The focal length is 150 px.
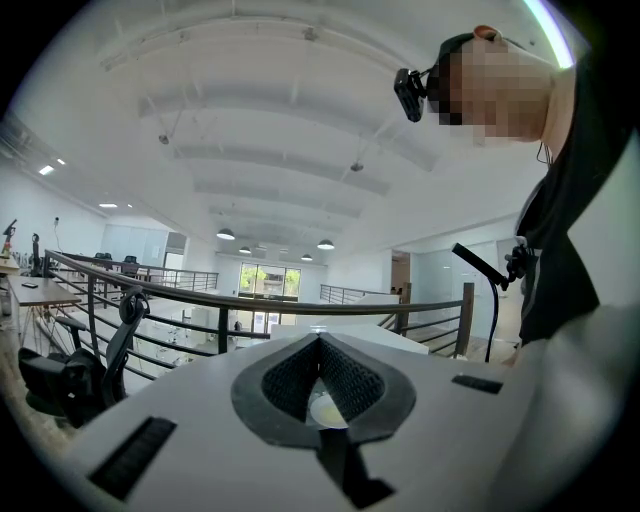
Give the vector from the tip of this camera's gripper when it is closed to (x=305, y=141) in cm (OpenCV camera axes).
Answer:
(-29.6, -239.7, 253.2)

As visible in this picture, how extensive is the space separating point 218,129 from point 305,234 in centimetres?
517.3

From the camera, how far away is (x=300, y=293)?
7543mm

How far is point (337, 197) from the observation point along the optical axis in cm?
460.9

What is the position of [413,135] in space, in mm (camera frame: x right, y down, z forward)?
(1671, -2170, 2023)

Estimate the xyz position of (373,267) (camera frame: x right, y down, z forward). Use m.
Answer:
(1.763, 0.350, 4.818)

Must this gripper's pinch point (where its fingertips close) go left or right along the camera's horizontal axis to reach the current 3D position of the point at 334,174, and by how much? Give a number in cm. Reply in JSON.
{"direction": "right", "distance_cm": 36.1}

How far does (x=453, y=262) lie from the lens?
3.642 metres

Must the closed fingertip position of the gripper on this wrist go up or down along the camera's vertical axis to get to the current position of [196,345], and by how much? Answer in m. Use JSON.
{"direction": "down", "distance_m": 3.421}

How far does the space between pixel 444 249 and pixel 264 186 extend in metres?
5.857

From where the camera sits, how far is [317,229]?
21.106 ft

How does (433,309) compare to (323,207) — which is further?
(323,207)

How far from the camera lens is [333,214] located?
545.8 cm

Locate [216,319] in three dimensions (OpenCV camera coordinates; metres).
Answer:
(-4.871, 2.966, 6.082)

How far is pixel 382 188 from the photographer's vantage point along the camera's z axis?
385.5 centimetres

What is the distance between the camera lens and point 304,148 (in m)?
2.833

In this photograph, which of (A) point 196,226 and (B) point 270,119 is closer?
(B) point 270,119

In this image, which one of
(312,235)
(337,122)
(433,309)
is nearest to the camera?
(433,309)

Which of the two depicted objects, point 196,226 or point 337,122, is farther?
point 196,226

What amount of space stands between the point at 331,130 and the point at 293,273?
249.28 inches

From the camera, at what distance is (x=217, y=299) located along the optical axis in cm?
89.6

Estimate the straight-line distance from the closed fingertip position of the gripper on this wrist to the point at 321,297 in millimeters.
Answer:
7826

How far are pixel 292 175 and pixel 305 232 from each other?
10.421ft

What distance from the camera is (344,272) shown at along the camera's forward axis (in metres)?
6.525

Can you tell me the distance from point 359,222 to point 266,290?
533.4 cm

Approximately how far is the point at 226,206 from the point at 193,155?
2.470 metres

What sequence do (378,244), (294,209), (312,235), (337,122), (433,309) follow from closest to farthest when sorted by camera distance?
1. (433,309)
2. (337,122)
3. (378,244)
4. (294,209)
5. (312,235)
